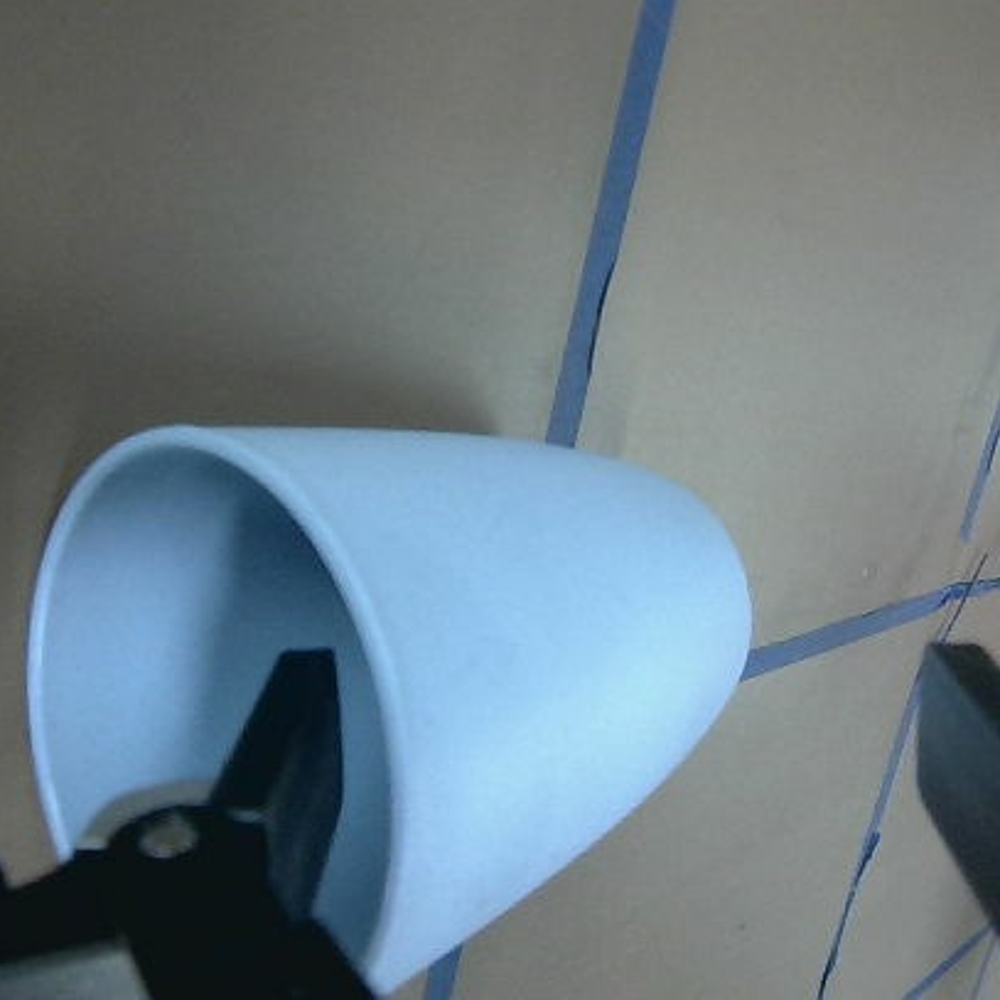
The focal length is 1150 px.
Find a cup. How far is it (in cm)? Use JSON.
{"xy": [531, 608], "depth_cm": 15.5}
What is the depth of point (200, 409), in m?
0.185
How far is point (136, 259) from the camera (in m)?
0.170
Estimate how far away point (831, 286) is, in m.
0.313
